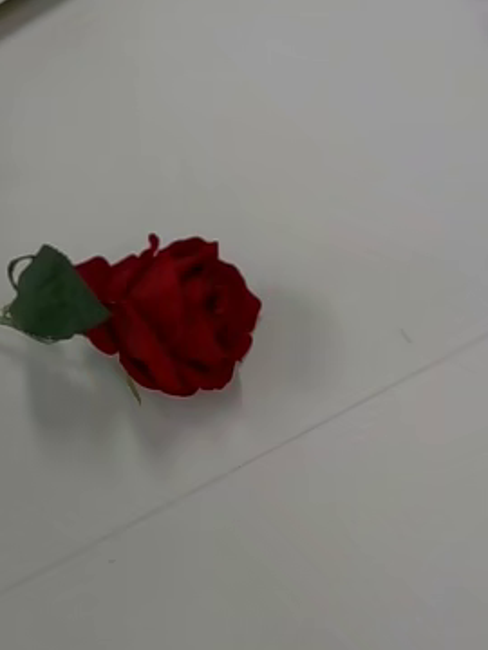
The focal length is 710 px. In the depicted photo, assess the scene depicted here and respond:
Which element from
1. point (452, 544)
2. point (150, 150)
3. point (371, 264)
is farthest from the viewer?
point (150, 150)

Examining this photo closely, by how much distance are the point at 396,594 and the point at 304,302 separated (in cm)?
15.6

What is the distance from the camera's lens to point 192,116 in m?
0.48

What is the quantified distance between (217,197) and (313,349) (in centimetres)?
12.5

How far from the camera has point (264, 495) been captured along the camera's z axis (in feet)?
1.09

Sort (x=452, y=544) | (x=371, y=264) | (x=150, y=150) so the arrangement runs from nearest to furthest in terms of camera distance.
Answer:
1. (x=452, y=544)
2. (x=371, y=264)
3. (x=150, y=150)

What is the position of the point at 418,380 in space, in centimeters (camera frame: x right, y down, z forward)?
(8.2, 2.7, 34.5)

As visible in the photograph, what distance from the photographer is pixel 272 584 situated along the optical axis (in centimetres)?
31.0

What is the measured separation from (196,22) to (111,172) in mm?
140

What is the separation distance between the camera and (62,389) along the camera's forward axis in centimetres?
39.3

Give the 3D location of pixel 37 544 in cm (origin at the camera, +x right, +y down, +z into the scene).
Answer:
(-10.5, 11.2, 34.7)

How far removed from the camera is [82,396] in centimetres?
38.7

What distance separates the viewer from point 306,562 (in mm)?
312

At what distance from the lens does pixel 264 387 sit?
0.36m

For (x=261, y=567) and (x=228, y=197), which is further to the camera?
(x=228, y=197)

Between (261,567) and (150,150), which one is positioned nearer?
(261,567)

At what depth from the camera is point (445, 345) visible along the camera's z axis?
351 millimetres

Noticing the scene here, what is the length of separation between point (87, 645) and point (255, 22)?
41.7cm

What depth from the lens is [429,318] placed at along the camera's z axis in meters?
0.36

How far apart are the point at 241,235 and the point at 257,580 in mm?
197

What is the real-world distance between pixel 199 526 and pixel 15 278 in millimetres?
211

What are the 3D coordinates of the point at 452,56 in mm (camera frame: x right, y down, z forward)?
(122, -158, 448)
